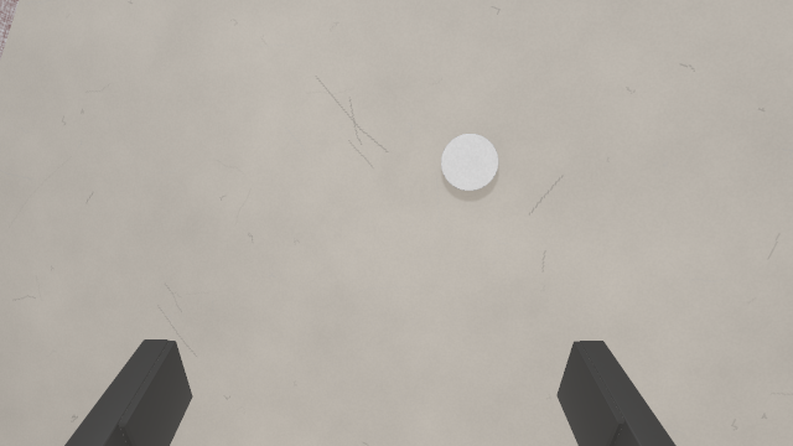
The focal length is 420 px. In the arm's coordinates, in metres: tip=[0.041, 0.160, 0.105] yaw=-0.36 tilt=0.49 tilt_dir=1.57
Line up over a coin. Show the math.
Coin: pixel (470, 161)
Going straight down, the gripper lands at: (400, 322)
Gap right in the picture ≈ 0.022 m
Gap up in the picture ≈ 0.055 m
Picture right, in the arm's axes = (cos(yaw), sin(yaw)) = (cos(-0.36), sin(-0.36)) = (0.936, -0.352)
Picture up, in the arm's axes = (-sin(yaw), cos(yaw)) = (0.352, 0.936)
Move = gap right × picture right + gap up × picture up = 0.022 × (0.936, -0.352) + 0.055 × (0.352, 0.936) = (0.040, 0.044) m
Target = tip + move = (0.041, 0.160) + (0.040, 0.044) = (0.081, 0.204) m
Distance to move = √(0.040² + 0.044²) = 0.059 m
Lined up before moving (within 0.02 m)? 0.059 ≥ 0.02, so no
